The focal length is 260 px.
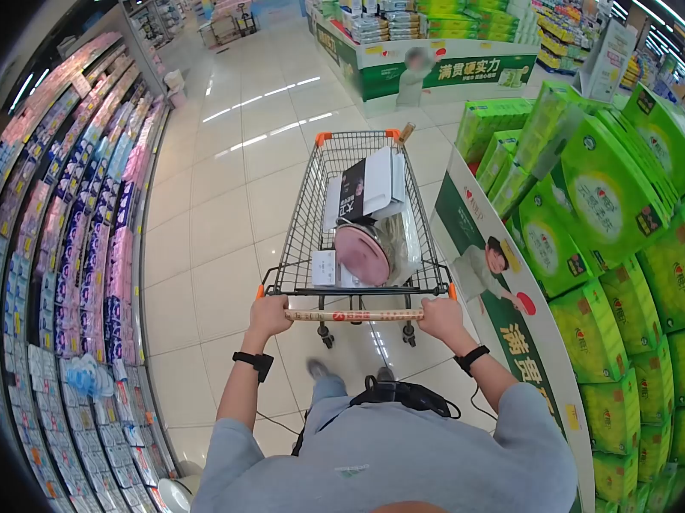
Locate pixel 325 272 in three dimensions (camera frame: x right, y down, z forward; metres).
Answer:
(-0.072, 0.064, 1.087)

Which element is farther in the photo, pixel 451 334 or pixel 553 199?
pixel 553 199

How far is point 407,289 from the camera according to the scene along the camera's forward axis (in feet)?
2.239

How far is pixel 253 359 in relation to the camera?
0.504 m

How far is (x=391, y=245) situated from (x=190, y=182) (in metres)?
2.132

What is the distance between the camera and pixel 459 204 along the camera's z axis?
1.191 m

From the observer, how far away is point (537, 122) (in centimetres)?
49.9

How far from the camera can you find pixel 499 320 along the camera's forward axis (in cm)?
111.8

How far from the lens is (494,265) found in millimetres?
1030

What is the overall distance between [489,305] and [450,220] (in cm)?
51.8

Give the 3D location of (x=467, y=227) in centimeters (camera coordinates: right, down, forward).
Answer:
(61.4, -13.9, 118.5)

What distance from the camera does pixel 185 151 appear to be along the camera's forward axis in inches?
91.40

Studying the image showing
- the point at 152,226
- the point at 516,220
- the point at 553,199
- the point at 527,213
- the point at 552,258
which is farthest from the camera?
the point at 152,226

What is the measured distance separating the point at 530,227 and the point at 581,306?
0.333 meters

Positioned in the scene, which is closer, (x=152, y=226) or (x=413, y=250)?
(x=413, y=250)

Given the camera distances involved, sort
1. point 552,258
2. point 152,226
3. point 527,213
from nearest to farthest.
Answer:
point 552,258, point 527,213, point 152,226

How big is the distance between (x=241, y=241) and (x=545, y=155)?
73.75 inches

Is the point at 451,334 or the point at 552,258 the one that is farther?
the point at 552,258

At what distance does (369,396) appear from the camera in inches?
19.85

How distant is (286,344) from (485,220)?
4.349ft

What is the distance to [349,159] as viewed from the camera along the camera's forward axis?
4.201 feet

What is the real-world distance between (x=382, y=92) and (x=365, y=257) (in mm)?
1730

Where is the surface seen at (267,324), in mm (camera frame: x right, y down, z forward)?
(-169, 152, 557)
